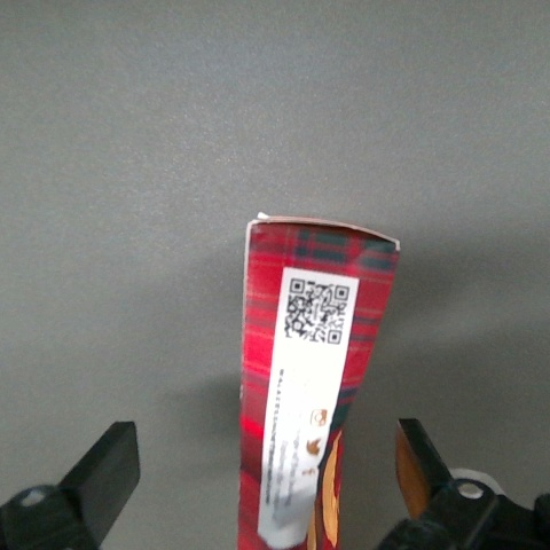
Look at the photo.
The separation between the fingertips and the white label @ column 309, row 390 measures 2.4 inches.
